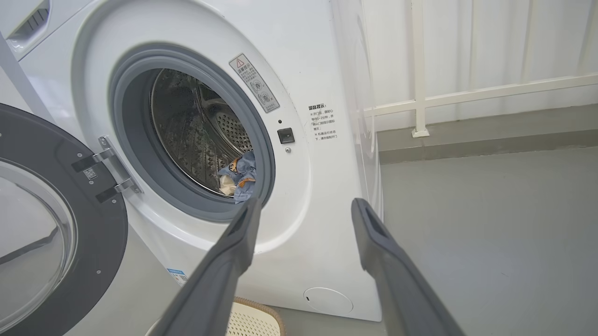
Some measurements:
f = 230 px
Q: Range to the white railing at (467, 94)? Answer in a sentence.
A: By my estimate, the white railing at (467, 94) is 859 millimetres from the camera.
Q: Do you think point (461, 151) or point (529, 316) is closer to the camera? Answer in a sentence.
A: Of point (461, 151) and point (529, 316), the lower depth value goes to point (529, 316).
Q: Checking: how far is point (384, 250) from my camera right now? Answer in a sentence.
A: By my estimate, point (384, 250) is 70 millimetres from the camera.
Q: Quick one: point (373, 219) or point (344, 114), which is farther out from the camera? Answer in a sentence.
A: From the camera's viewpoint, the farther of point (344, 114) and point (373, 219) is point (344, 114).
